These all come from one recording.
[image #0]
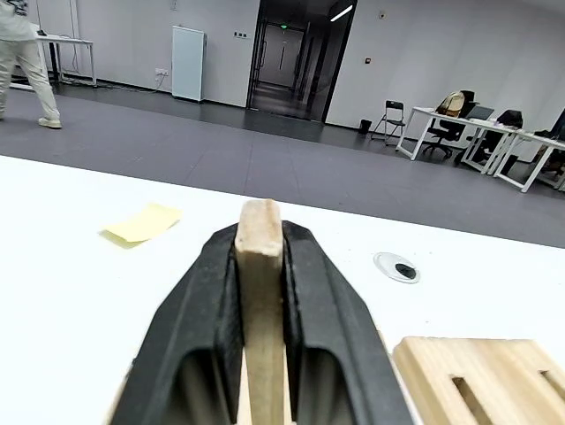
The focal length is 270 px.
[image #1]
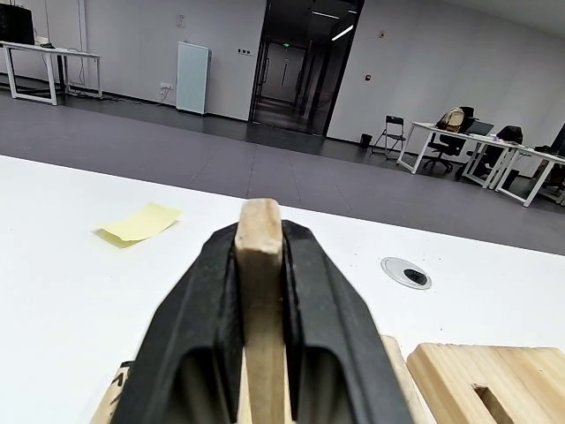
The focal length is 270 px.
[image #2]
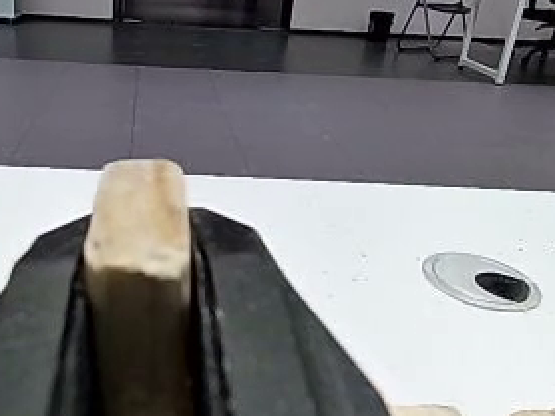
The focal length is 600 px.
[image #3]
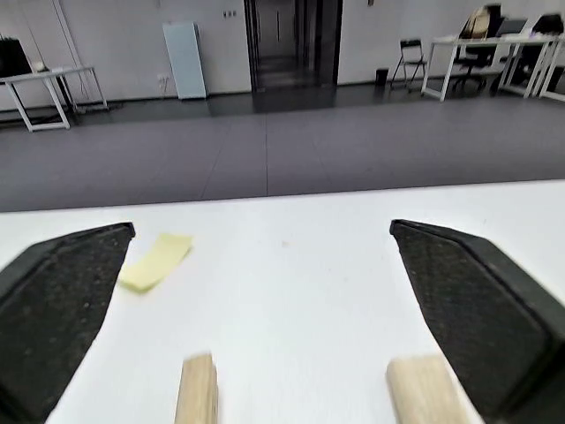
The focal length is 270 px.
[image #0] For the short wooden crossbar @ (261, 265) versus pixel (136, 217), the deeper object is pixel (136, 217).
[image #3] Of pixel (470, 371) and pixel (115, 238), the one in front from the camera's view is pixel (470, 371).
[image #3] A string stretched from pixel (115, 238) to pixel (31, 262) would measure 1.1 inches.
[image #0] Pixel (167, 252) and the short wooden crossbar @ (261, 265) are 10.7 inches apart.
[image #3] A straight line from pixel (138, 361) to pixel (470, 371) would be 10.2 inches long.
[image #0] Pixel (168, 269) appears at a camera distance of 11.2 inches.
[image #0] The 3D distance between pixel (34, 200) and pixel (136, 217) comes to 5.0 inches.
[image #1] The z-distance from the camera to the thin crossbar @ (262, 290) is 2.8 inches.
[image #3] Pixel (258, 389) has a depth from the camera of 8.3 inches.
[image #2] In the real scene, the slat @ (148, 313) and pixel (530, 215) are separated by 15.5 inches, point to point.
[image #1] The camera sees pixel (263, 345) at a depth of 3.1 inches.
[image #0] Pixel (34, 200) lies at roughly 13.4 inches from the camera.
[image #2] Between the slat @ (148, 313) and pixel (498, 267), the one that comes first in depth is the slat @ (148, 313).
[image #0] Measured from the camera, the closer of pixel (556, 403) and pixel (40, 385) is pixel (40, 385).
